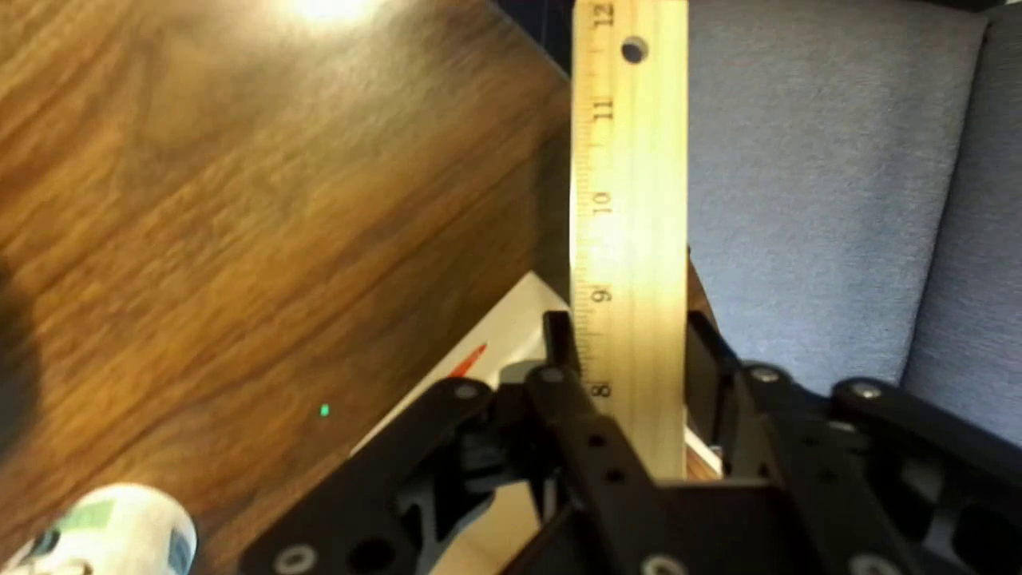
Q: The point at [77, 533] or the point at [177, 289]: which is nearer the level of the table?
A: the point at [177, 289]
